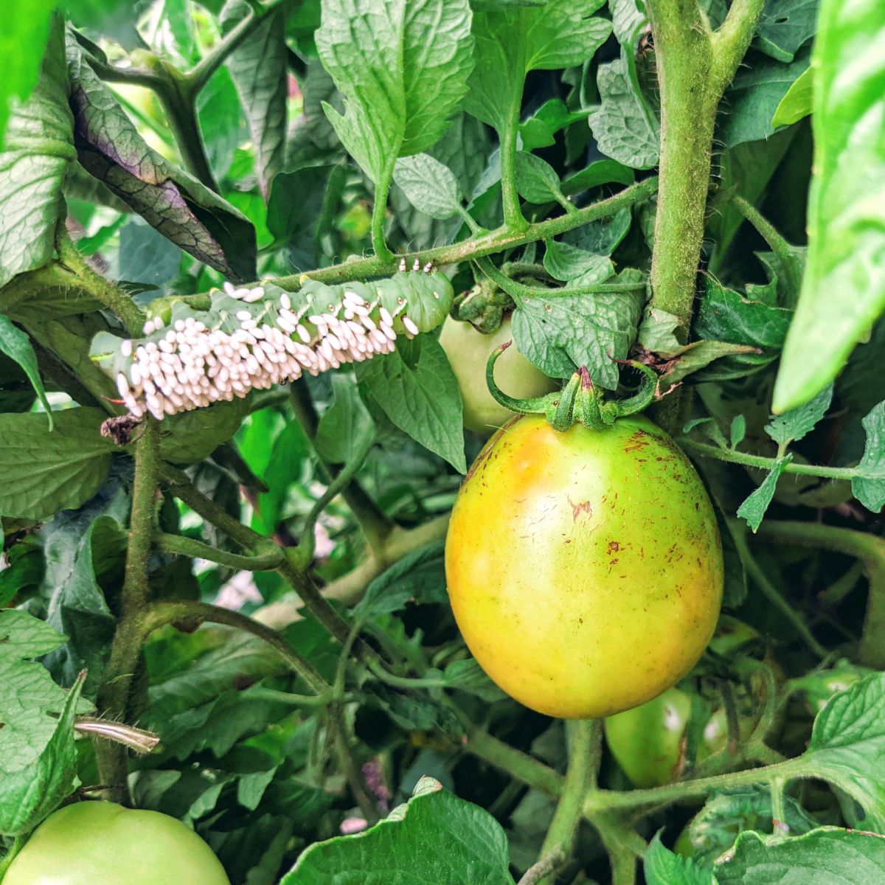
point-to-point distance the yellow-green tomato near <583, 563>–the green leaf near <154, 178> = 0.12 m.
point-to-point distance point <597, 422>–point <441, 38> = 0.09 m.
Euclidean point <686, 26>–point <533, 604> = 0.12 m.
